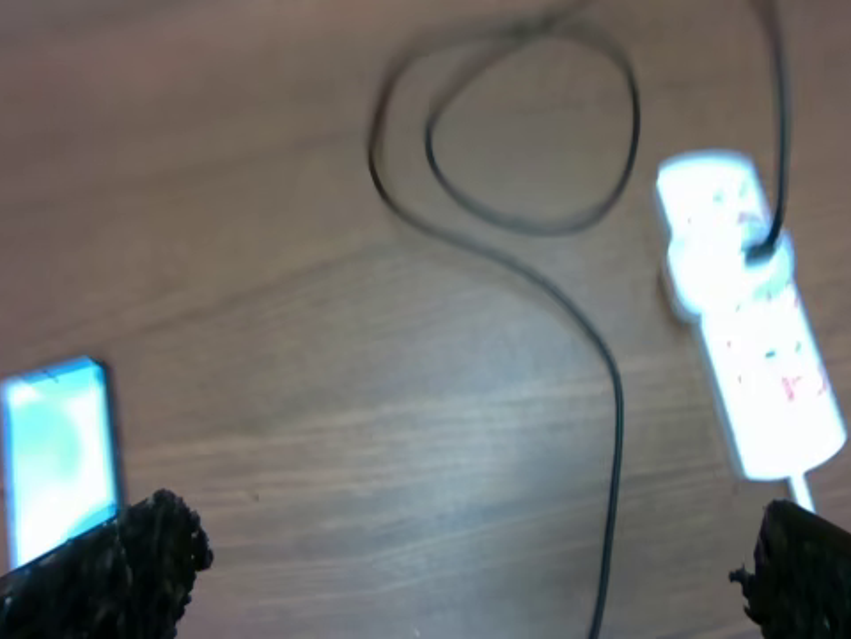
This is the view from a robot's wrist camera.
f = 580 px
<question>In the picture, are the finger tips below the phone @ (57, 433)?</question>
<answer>yep</answer>
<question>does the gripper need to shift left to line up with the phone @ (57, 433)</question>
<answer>yep</answer>
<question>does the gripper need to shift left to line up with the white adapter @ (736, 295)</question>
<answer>nope</answer>
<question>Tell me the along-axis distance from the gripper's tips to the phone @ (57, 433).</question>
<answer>0.25m</answer>
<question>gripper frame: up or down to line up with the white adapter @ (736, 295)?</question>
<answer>down</answer>
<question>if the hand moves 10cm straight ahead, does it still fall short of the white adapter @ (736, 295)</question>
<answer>yep</answer>
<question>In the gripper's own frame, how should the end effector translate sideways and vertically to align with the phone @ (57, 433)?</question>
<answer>0.30m to the left, then 0.17m down</answer>
